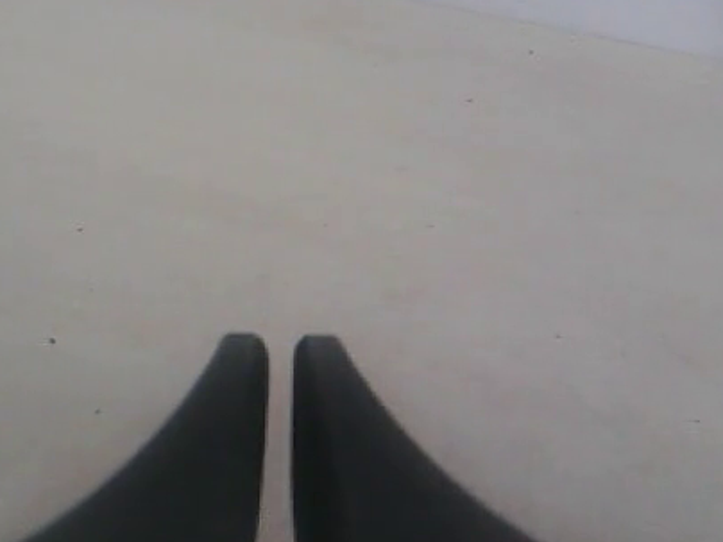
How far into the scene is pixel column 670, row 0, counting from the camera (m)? 0.581 metres
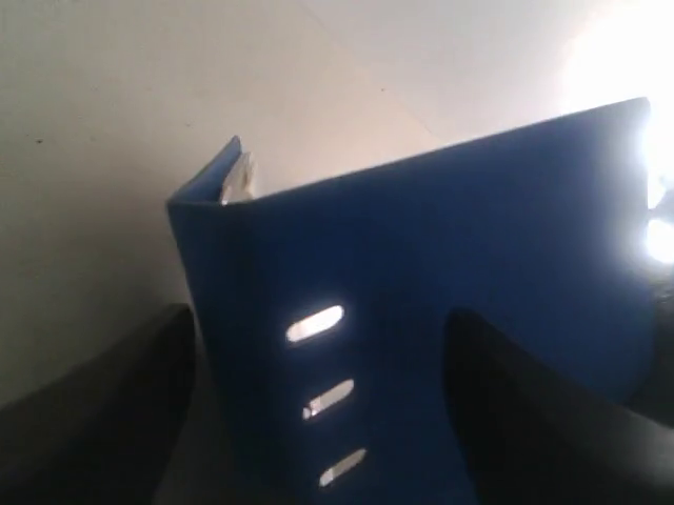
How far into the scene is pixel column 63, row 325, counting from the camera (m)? 0.173 metres
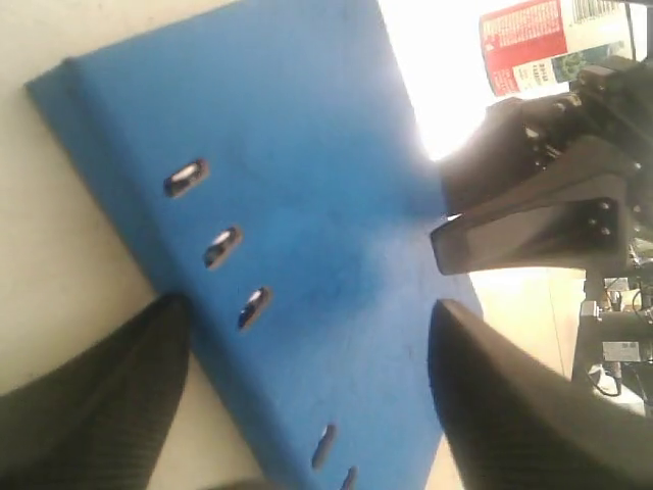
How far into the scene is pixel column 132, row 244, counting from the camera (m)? 0.116 metres
